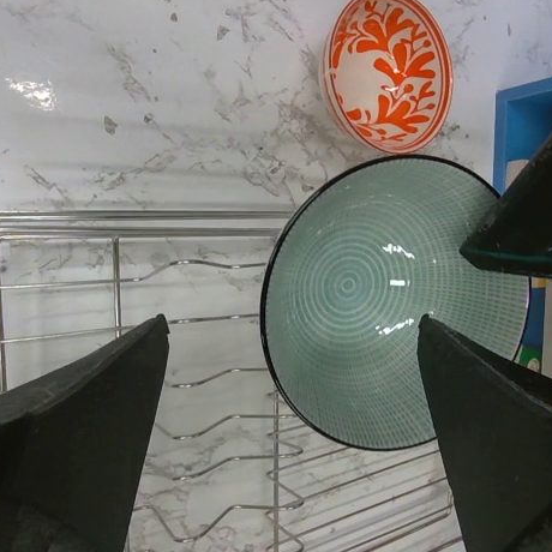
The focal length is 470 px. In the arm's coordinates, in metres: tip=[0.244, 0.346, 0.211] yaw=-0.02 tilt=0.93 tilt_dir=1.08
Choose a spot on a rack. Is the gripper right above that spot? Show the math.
Rack: pixel (43, 285)
Spot straight below the gripper: (268, 322)
Gap right in the image ≈ -0.060 m
Gap up in the image ≈ 0.001 m
Image right, in the arm's axes = (cos(yaw), sin(yaw)) = (cos(-0.02), sin(-0.02)) = (1.000, -0.020)
Image up, in the arm's axes = (-sin(yaw), cos(yaw)) = (0.020, 1.000)
Move = gap right × image right + gap up × image up = -0.060 × (1.000, -0.020) + 0.001 × (0.020, 1.000) = (-0.060, 0.002) m
Target = tip + move = (0.244, 0.346) + (-0.060, 0.002) = (0.184, 0.348) m
Distance to move = √((-0.060)² + 0.002²) = 0.060 m
Lined up (within 0.02 m)? 0.060 ≥ 0.02, so no
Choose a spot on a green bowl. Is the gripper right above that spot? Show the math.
Green bowl: pixel (366, 261)
Spot straight below the gripper: (268, 322)
Gap right in the image ≈ 0.065 m
Gap up in the image ≈ 0.017 m
Image right, in the arm's axes = (cos(yaw), sin(yaw)) = (cos(-0.02), sin(-0.02)) = (1.000, -0.020)
Image up, in the arm's axes = (-sin(yaw), cos(yaw)) = (0.020, 1.000)
Move = gap right × image right + gap up × image up = 0.065 × (1.000, -0.020) + 0.017 × (0.020, 1.000) = (0.065, 0.016) m
Target = tip + move = (0.244, 0.346) + (0.065, 0.016) = (0.309, 0.362) m
Distance to move = √(0.065² + 0.016²) = 0.067 m
Lined up (within 0.02 m)? 0.067 ≥ 0.02, so no
